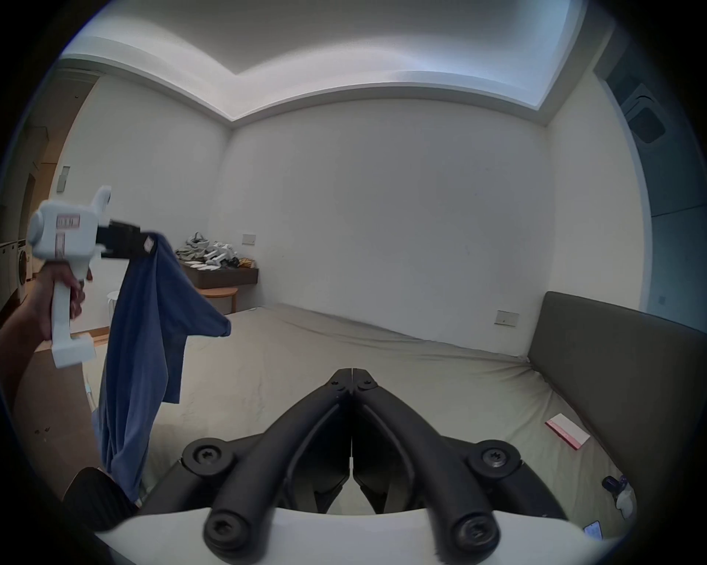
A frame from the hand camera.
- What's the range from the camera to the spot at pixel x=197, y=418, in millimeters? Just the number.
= 389
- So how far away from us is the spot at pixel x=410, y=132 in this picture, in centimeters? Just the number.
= 127.1
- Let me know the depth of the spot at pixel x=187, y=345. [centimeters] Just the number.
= 72.0
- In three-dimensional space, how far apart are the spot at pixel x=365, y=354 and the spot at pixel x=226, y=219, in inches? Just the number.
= 76.2
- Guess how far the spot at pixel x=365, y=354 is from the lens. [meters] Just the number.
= 1.032
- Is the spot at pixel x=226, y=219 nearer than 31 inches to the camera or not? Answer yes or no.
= no
